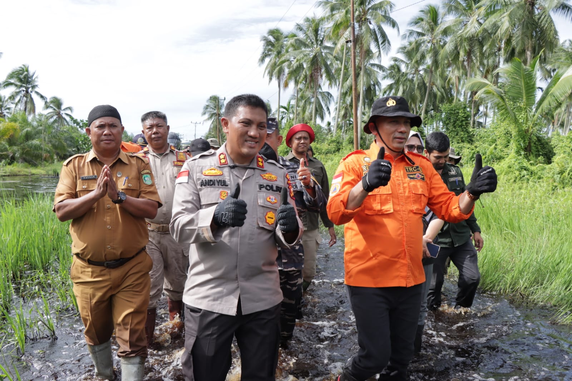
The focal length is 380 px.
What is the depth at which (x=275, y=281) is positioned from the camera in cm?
221

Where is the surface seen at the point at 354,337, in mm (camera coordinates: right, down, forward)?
(760, 1628, 4211)

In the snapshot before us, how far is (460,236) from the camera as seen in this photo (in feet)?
14.1

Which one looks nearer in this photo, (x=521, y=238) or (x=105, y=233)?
(x=105, y=233)

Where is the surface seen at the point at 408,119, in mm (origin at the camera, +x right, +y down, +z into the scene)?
(835, -482, 2602)

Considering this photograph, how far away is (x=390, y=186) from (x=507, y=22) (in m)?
24.4

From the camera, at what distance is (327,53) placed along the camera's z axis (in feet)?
116

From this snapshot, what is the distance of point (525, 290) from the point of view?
17.3ft

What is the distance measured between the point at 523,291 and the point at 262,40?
138 ft

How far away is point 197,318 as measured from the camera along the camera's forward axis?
80.5 inches

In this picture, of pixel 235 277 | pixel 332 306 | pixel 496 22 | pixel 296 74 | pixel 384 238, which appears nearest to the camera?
pixel 235 277

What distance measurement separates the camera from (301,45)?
35.8 meters

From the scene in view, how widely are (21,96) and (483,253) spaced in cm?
5951

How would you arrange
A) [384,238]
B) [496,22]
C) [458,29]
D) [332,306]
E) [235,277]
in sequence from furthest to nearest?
[458,29] → [496,22] → [332,306] → [384,238] → [235,277]

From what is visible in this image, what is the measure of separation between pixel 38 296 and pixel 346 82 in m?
36.5

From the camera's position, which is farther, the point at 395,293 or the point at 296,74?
the point at 296,74

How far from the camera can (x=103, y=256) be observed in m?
2.73

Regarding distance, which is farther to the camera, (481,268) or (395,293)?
(481,268)

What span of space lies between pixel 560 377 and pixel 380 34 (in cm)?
2858

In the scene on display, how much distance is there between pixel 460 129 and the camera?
1070 inches

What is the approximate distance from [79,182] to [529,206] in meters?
7.66

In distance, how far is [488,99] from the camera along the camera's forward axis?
16.9m

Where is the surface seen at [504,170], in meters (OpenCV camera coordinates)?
(7.83, -0.72, 13.68)
